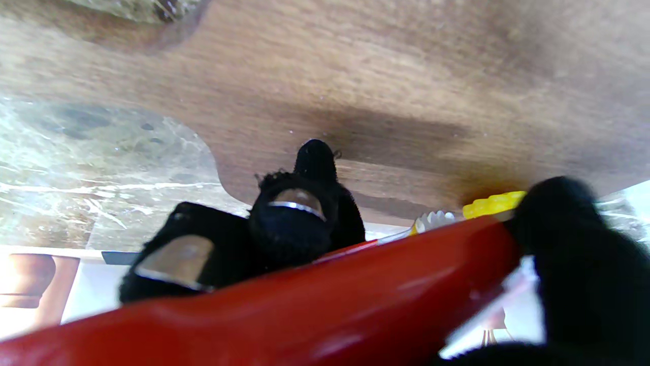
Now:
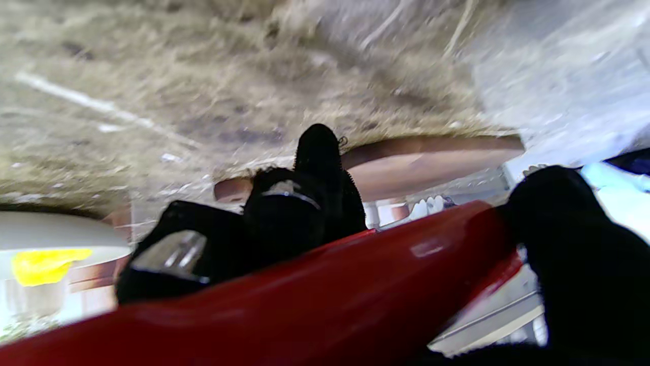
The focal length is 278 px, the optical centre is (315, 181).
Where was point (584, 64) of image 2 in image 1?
out of view
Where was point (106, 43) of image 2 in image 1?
out of view
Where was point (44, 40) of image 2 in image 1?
out of view
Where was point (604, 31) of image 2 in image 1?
out of view
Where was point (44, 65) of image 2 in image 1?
out of view
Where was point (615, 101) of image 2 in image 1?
out of view
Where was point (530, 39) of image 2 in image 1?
out of view
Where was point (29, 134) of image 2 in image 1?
out of view
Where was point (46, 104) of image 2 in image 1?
out of view
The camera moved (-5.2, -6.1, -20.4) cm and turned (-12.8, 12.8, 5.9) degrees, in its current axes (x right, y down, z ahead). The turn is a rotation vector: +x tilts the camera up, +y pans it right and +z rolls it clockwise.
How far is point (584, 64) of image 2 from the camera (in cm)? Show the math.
Same point in image 1: out of view, so can't triangulate
Estimated depth ≈ 16.3 cm
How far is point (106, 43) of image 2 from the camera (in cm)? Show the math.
Same point in image 1: out of view, so can't triangulate
Estimated depth ≈ 8.5 cm
